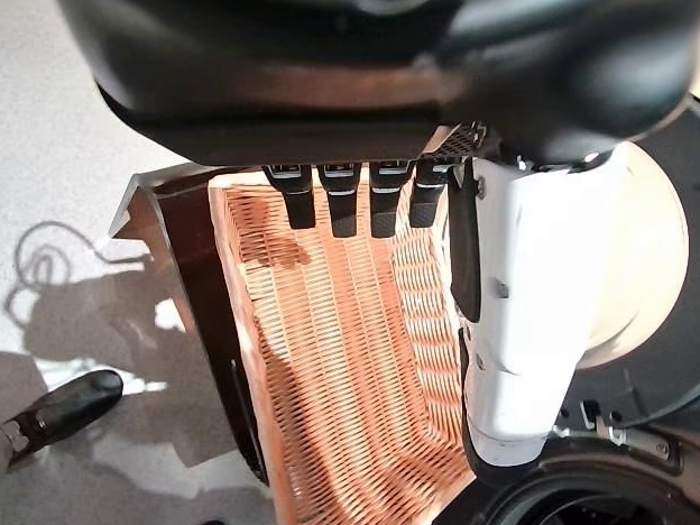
<question>Please tell me the depth of the spot at column 184, row 275 as seen from the camera.</question>
<answer>35.6 centimetres.</answer>
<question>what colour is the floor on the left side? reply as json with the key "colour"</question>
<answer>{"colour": "grey"}</answer>
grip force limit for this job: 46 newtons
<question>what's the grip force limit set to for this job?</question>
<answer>the grip force limit is 46 newtons.</answer>
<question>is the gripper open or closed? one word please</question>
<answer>open</answer>
<question>How far is the point at column 303, row 444 from where the picture was taken?</question>
<answer>34.4 centimetres.</answer>
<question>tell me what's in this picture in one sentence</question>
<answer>a black robot hand with its fingers pointing down hangs over an empty woven basket, with a white robot part on the right and a grey floor on the left.</answer>
<question>What's the extra depth of the point at column 176, row 381 beyond the point at column 638, row 292?</question>
<answer>28.6 centimetres.</answer>
<question>What's the distance to the point at column 580, row 489 from the camera position?</question>
<answer>38.8 centimetres.</answer>
